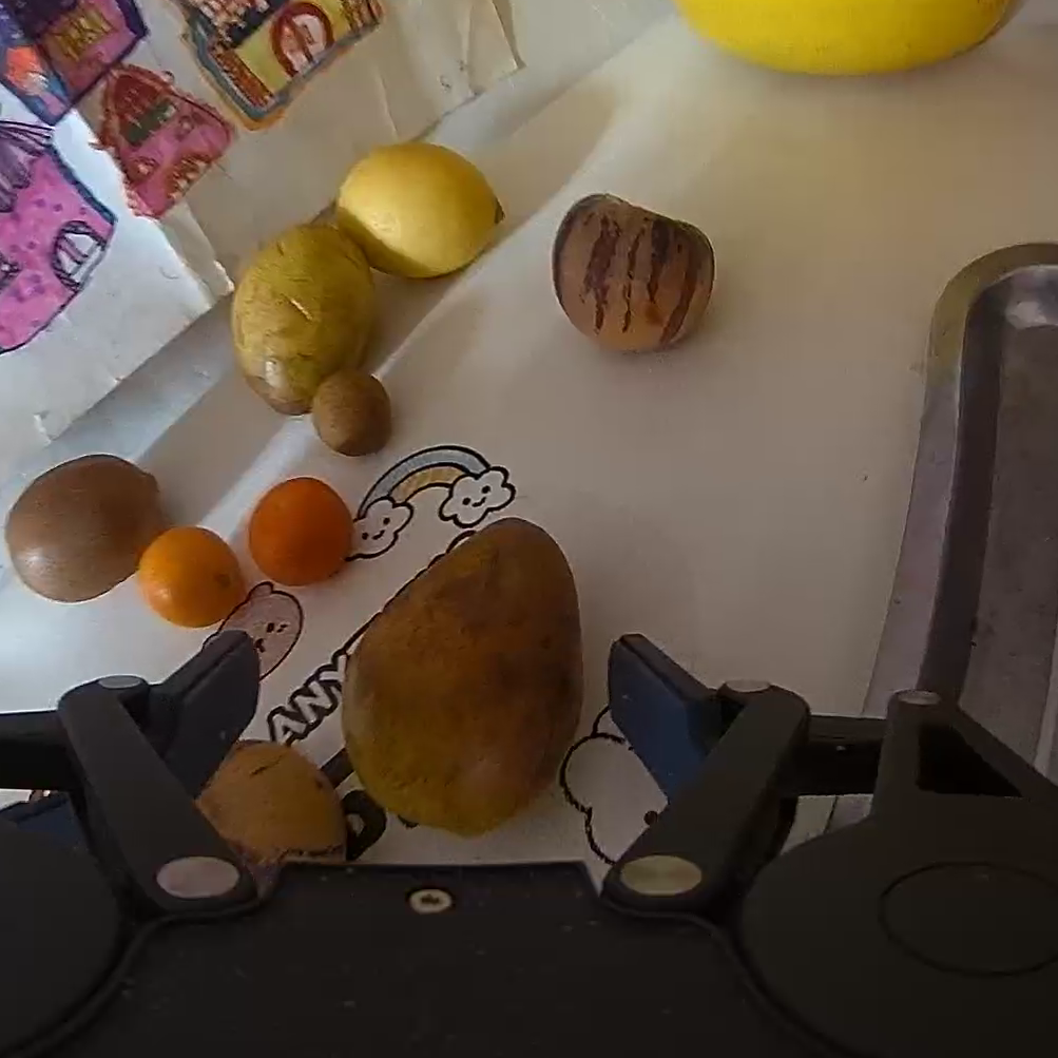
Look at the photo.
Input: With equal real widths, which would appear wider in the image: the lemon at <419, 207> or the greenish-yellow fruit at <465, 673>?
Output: the greenish-yellow fruit
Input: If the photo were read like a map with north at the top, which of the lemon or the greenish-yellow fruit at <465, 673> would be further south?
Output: the greenish-yellow fruit
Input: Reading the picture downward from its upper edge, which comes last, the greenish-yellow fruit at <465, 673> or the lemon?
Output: the greenish-yellow fruit
